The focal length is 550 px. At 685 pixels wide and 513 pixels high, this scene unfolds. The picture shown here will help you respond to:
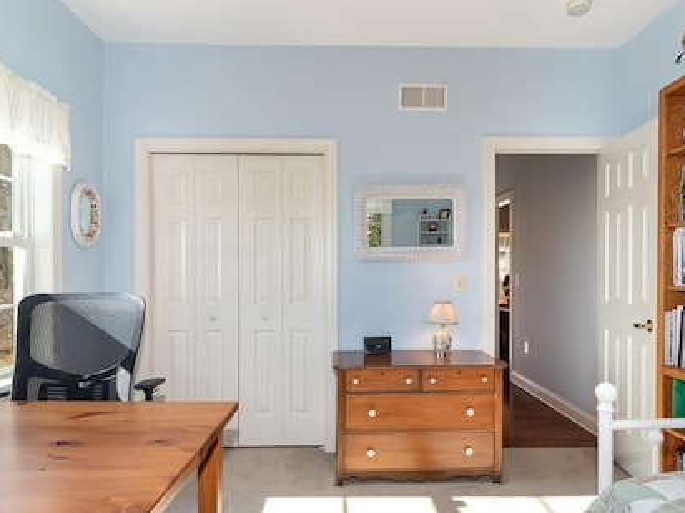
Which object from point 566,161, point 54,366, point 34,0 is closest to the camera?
point 54,366

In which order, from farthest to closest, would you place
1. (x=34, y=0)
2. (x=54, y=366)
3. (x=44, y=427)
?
(x=34, y=0) → (x=54, y=366) → (x=44, y=427)

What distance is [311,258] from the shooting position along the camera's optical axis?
3.61 m

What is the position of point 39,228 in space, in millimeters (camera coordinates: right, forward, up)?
(-1615, 2910, 148)

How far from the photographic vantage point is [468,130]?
359cm

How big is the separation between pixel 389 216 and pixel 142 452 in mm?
2509

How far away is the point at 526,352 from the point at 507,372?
1.88 ft

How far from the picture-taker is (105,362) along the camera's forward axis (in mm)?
2147

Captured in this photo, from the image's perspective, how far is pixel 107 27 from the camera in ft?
11.0

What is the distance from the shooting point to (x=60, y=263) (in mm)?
2964

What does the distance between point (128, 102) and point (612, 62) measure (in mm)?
3154

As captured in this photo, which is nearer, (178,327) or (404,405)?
(404,405)

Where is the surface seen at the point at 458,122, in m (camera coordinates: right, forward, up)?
(0.75, 3.59, 0.87)

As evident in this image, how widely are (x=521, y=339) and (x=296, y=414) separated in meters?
3.14

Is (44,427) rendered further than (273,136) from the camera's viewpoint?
No

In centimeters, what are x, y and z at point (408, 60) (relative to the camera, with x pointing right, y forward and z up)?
(43, 360, 127)

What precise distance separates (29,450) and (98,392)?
88 centimetres

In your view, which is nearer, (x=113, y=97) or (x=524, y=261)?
(x=113, y=97)

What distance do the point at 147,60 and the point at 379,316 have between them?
2230 millimetres

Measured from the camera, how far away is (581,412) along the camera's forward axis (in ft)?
14.0

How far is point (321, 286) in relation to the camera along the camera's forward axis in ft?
11.7

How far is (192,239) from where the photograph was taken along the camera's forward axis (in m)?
3.62

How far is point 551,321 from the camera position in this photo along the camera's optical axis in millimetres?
4998
